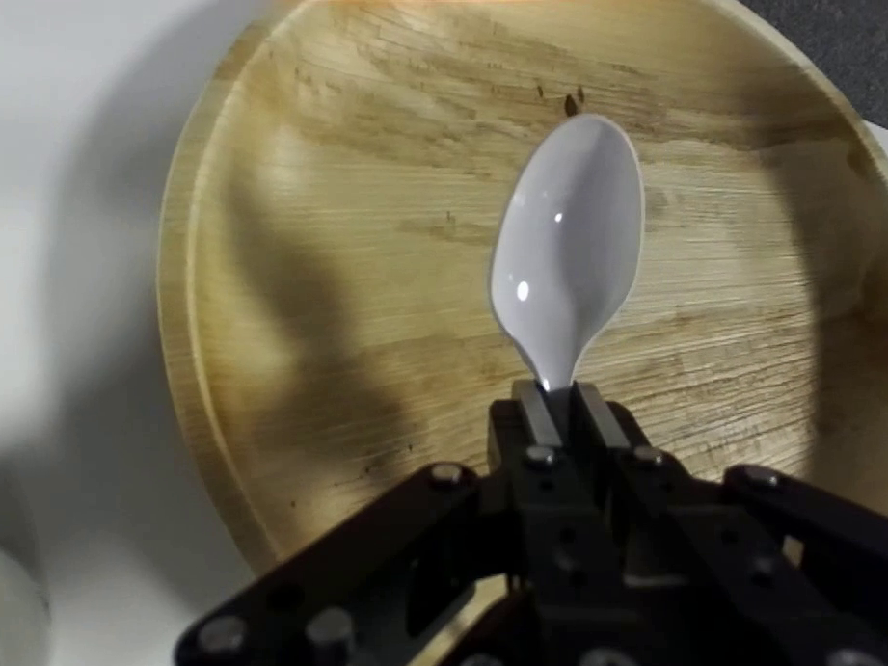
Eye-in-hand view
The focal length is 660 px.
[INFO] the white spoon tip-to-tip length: 6 cm
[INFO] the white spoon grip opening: 4 cm
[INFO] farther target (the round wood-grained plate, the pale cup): the round wood-grained plate
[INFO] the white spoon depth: 17 cm
